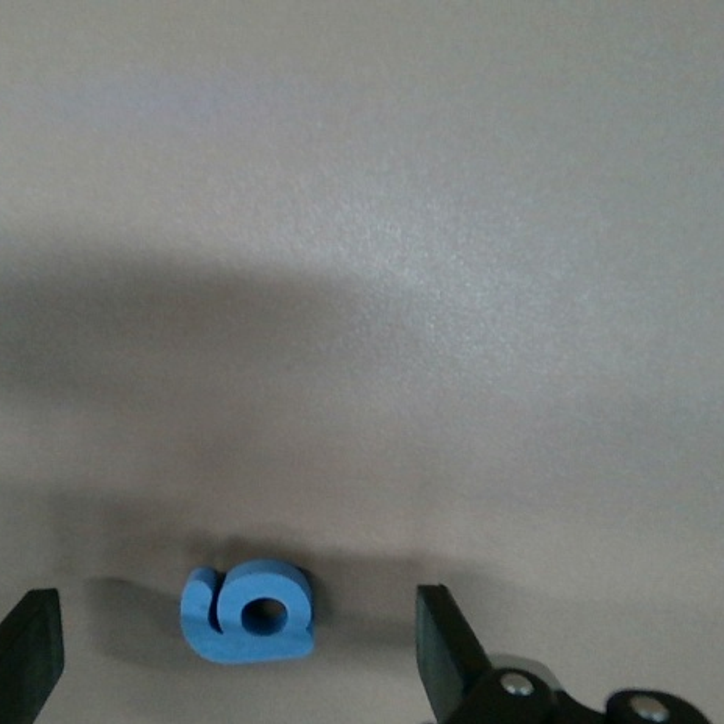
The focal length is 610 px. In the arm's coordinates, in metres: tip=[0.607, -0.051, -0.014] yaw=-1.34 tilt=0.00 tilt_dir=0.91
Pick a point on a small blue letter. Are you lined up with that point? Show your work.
Small blue letter: at (247, 612)
Where the gripper would land: (239, 596)
Offset right in the image ≈ 0.002 m
Offset up in the image ≈ 0.000 m
Image right, in the arm's axes = (cos(yaw), sin(yaw)) = (cos(-1.34), sin(-1.34)) = (0.229, -0.973)
Image up, in the arm's axes = (-sin(yaw), cos(yaw)) = (0.973, 0.229)
Move = offset right × image right + offset up × image up = 0.002 × (0.229, -0.973) + 0.000 × (0.973, 0.229) = (0.000, -0.002) m
New position = tip + move = (0.607, -0.051) + (0.000, -0.002) = (0.607, -0.053) m
Length of the move = √(0.000² + (-0.002)²) = 0.002 m
Lined up (within 0.02 m)? 0.002 < 0.02, so yes
